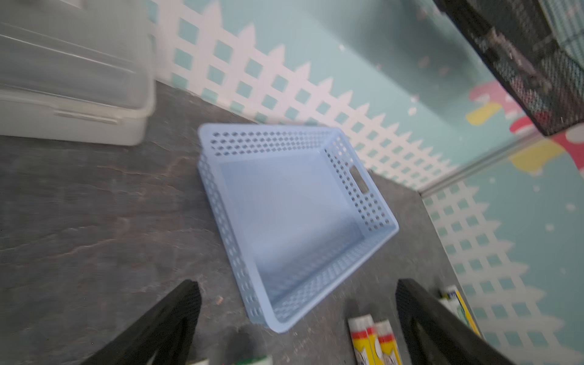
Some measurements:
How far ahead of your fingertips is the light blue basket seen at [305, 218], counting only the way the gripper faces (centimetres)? 27.0
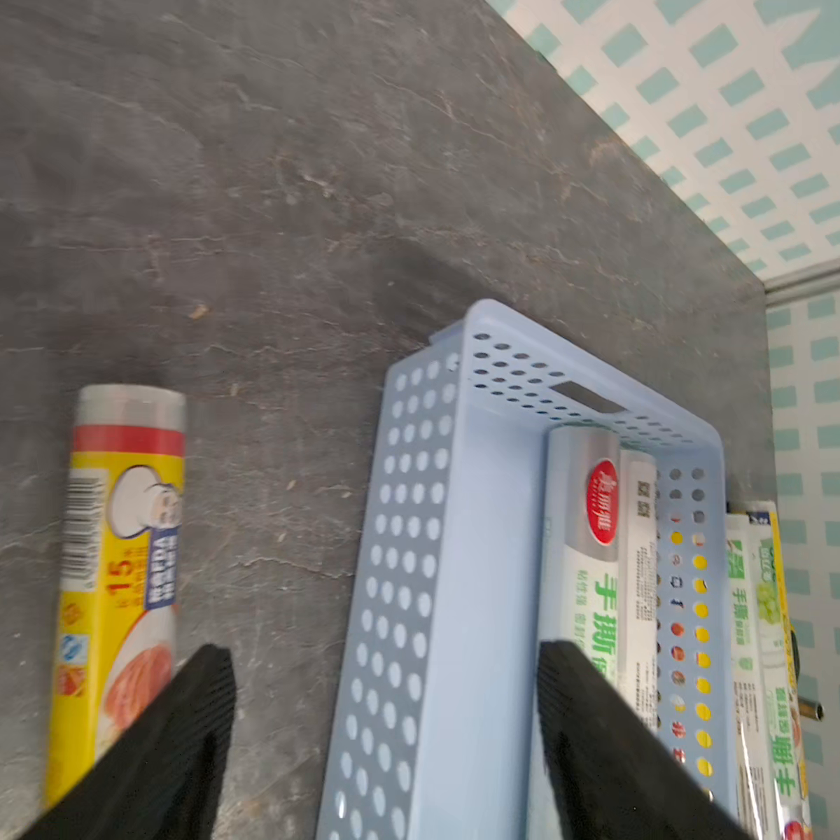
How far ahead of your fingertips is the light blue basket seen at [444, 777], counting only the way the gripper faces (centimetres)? 8.9
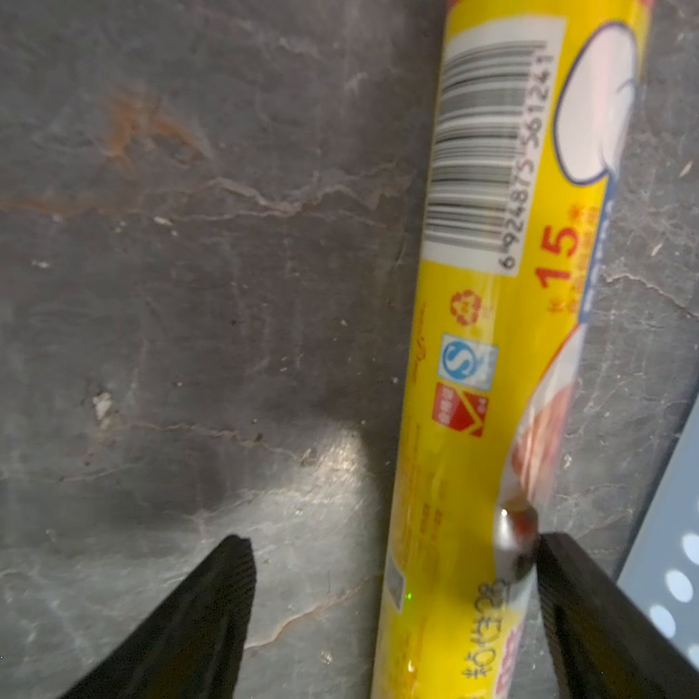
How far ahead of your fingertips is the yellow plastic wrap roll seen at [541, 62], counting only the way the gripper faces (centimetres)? 1.9
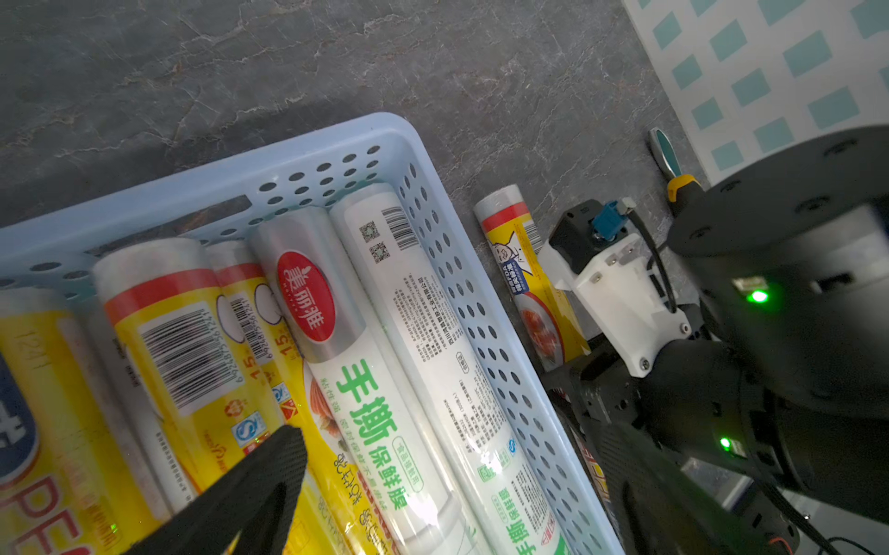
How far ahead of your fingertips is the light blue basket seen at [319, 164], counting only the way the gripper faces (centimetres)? 10.3
